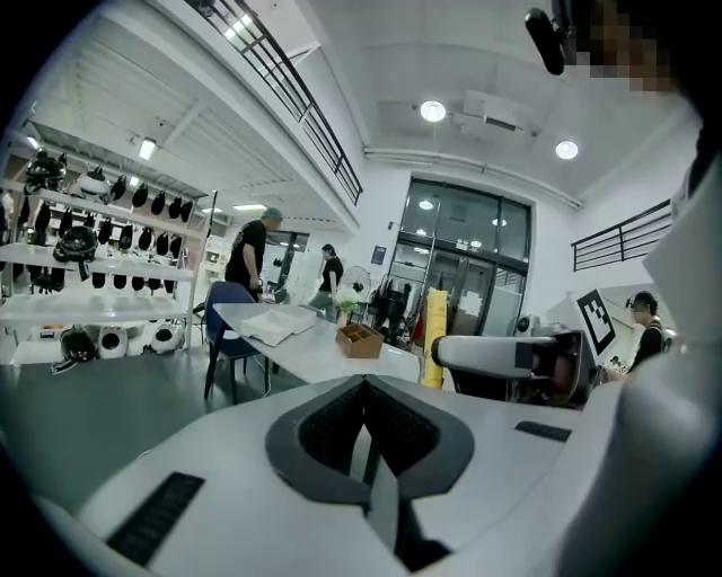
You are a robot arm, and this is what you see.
The spot at pixel column 455, row 200 sits deeper in the scene than the spot at pixel column 472, row 147, by 1.01m.
Measured point to point, the spot at pixel column 503, row 247 and the brown wooden box at pixel column 359, row 339 are 4.81m apart.
Of the brown wooden box at pixel column 359, row 339 and the spot at pixel column 364, row 271, the more distant from the viewpoint is the spot at pixel column 364, row 271.
